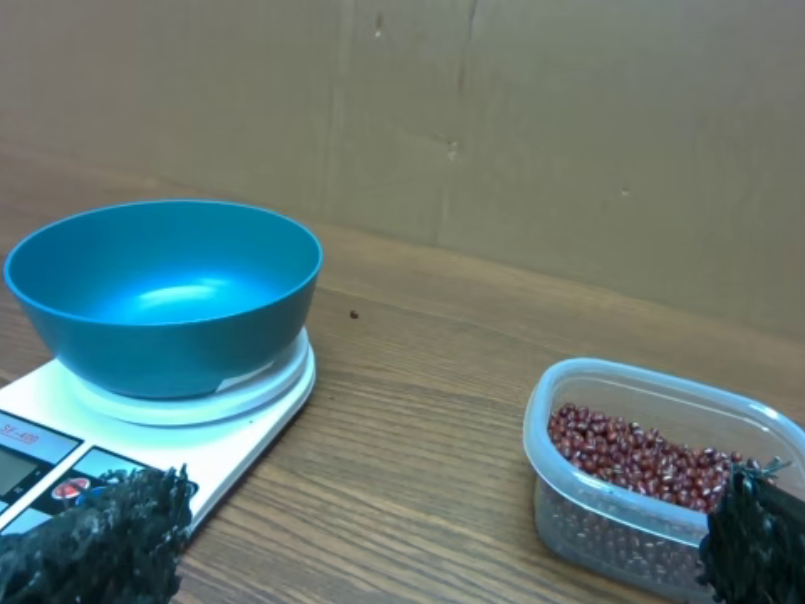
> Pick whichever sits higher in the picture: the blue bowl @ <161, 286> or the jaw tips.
The blue bowl @ <161, 286>
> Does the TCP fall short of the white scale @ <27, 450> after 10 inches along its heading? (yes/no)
No
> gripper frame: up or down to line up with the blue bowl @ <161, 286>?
Down
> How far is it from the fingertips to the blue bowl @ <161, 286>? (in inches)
Around 14.3 inches
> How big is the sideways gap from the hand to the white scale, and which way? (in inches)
Left by 8.9 inches
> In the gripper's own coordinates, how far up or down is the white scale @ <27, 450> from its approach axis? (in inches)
Down by 4.6 inches
